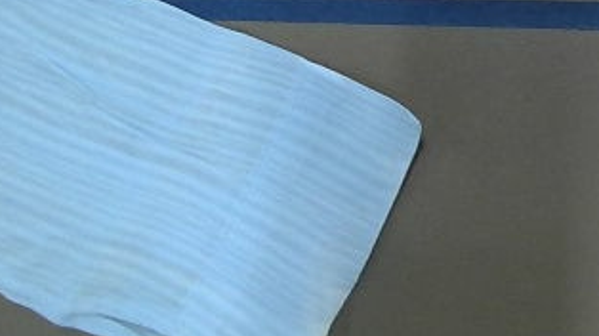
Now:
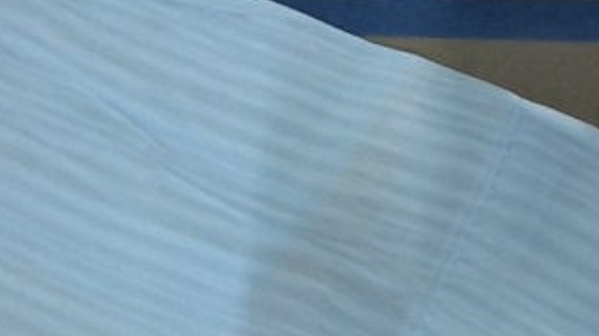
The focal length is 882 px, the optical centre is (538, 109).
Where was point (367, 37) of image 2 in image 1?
[213, 21]
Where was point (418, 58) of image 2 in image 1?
[244, 35]
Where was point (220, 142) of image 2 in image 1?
[124, 88]
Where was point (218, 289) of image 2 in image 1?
[125, 178]
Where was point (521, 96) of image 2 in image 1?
[307, 59]
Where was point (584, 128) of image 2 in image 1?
[343, 79]
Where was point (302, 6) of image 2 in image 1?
[173, 2]
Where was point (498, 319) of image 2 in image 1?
[292, 195]
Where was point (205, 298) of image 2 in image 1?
[117, 184]
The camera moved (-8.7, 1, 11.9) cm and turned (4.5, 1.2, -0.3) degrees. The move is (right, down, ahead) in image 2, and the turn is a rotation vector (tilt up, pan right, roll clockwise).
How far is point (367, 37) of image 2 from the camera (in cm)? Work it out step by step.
Match in image 1: (213, 21)
Lens distortion: small
With the camera's turn undone = (213, 21) rotated by (-4.5, -1.2, 0.3) degrees = (194, 88)
Shift in x = 194 - 367 = -173 px
Pixels from centre = 194 - 538 = -344 px
Depth = (focal length * move right - pixels from centre * move ahead) / shift = (882 * (-8.7) - (-344) * 11.9) / (-173) = (-7673.4 - (-4093.6)) / (-173) = -3579.8 / (-173) = 20.7 cm
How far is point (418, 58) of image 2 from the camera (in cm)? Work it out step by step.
Match in image 1: (244, 35)
Lens distortion: small
With the camera's turn undone = (244, 35) rotated by (-4.5, -1.2, 0.3) degrees = (225, 103)
Shift in x = 225 - 418 = -193 px
Pixels from centre = 225 - 538 = -313 px
Depth = (focal length * move right - pixels from centre * move ahead) / shift = (882 * (-8.7) - (-313) * 11.9) / (-193) = (-7673.4 - (-3724.7)) / (-193) = -3948.7 / (-193) = 20.5 cm
